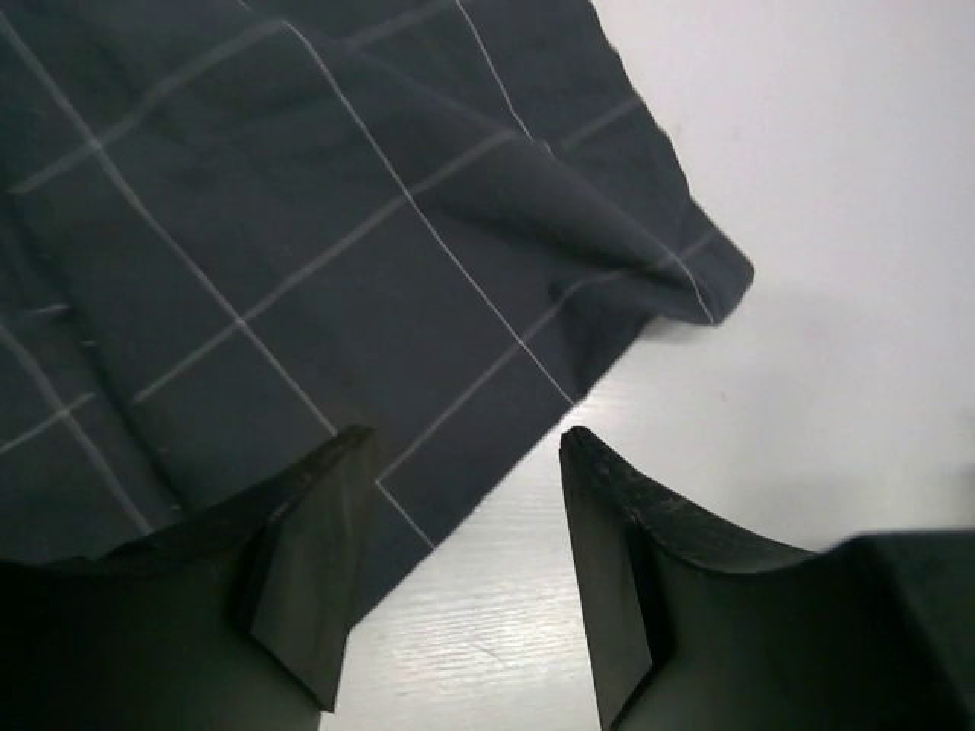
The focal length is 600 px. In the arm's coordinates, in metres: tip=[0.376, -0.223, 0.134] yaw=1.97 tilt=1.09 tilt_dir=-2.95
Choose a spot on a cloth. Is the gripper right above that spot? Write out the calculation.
Cloth: pixel (296, 220)
Spot straight below the gripper: (379, 453)
Gap right in the image ≈ -0.039 m
Gap up in the image ≈ 0.100 m
Image right, in the arm's axes = (cos(yaw), sin(yaw)) = (cos(1.97), sin(1.97)) = (-0.389, 0.921)
Image up, in the arm's axes = (-sin(yaw), cos(yaw)) = (-0.921, -0.389)
Move = gap right * image right + gap up * image up = -0.039 * (-0.389, 0.921) + 0.100 * (-0.921, -0.389) = (-0.077, -0.075) m
New position = tip + move = (0.376, -0.223) + (-0.077, -0.075) = (0.299, -0.298) m
Distance to move = sqrt((-0.077)^2 + (-0.075)^2) = 0.107 m
Lined up (within 0.02 m)? 0.107 >= 0.02, so no
